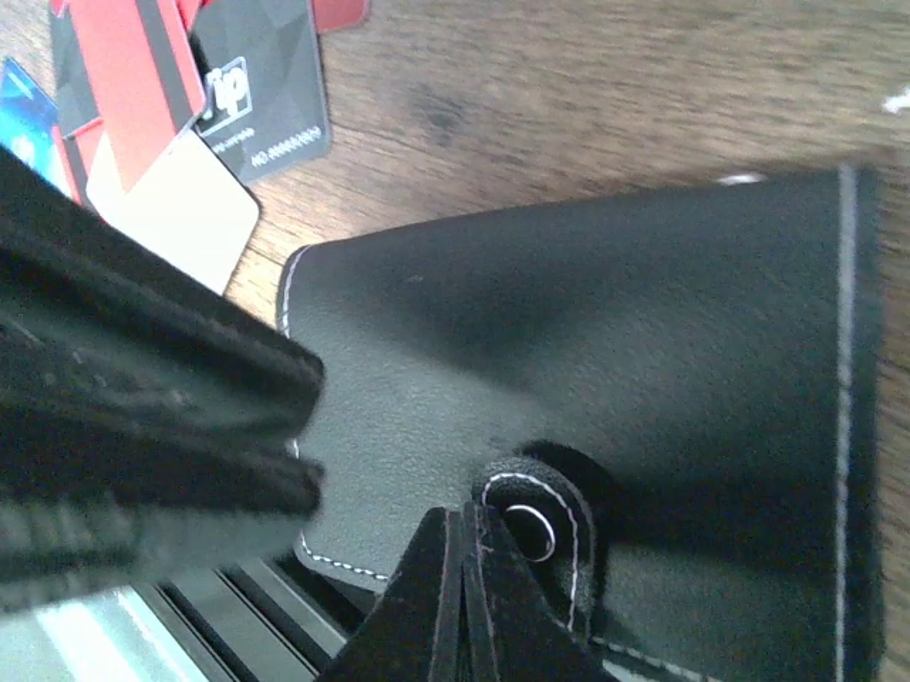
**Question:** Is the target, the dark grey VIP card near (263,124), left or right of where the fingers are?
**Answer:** I'd say left.

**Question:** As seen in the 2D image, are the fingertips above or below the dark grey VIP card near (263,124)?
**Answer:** The fingertips appear below the dark grey VIP card near (263,124) in the 2D image.

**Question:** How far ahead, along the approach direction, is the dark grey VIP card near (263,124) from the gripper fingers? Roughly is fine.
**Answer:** Something like 88 millimeters.

